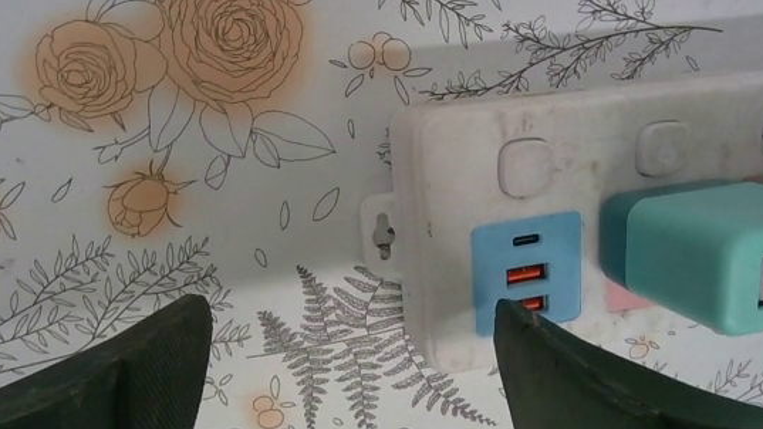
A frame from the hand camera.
Q: Tell me if the socket strip is on the left or right side of the fingertips as seen in the image.
Options: left | right
A: right
Q: What horizontal direction, left or right, takes the socket strip to the teal plug in this picture?
Options: left | right
A: right
Q: Hey, in this wrist-cam shot, is the socket strip down or up from the teal plug?
Options: up | down
A: up
